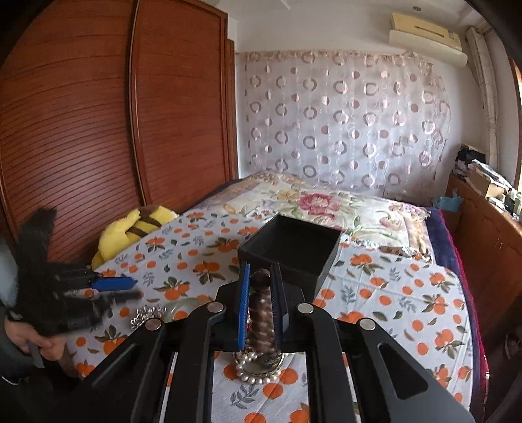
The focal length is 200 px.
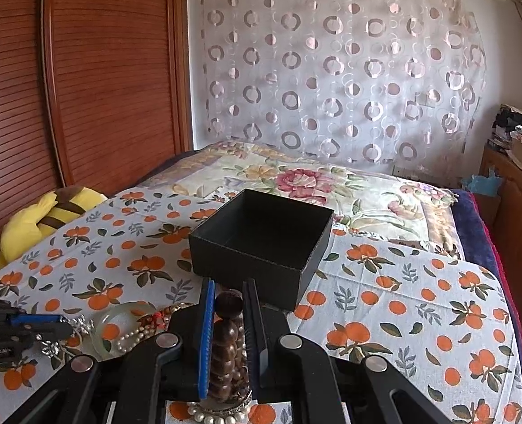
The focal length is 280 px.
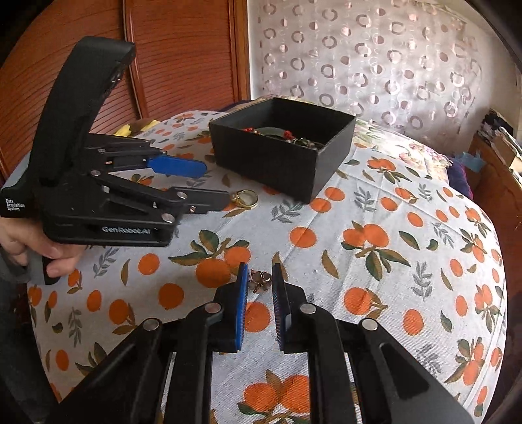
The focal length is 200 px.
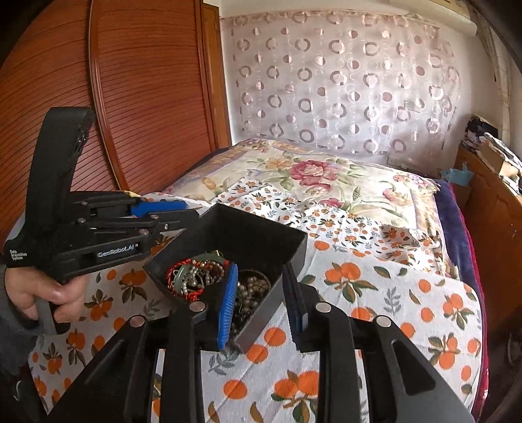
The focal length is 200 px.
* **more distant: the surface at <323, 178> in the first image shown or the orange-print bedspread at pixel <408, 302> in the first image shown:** The surface at <323, 178> in the first image shown.
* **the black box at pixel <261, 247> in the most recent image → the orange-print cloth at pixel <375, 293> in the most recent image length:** 0.15 metres.
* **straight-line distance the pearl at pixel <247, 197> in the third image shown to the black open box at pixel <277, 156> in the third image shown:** 0.05 metres.
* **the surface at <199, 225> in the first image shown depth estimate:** 0.47 metres.
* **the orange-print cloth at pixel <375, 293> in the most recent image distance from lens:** 0.19 metres.
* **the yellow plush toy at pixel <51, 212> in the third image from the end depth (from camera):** 0.53 metres.
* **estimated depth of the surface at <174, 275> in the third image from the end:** 0.31 metres.
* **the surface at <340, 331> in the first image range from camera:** 0.07 metres.
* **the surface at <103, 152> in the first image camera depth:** 0.64 metres.
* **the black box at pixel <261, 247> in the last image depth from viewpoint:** 0.24 metres.
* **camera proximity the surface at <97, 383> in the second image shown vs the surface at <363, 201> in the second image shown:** The surface at <97, 383> in the second image shown.
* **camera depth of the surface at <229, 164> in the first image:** 1.47 metres.
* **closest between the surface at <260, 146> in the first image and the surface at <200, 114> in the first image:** The surface at <200, 114> in the first image.
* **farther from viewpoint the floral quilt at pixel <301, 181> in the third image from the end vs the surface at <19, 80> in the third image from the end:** The floral quilt at pixel <301, 181> in the third image from the end.
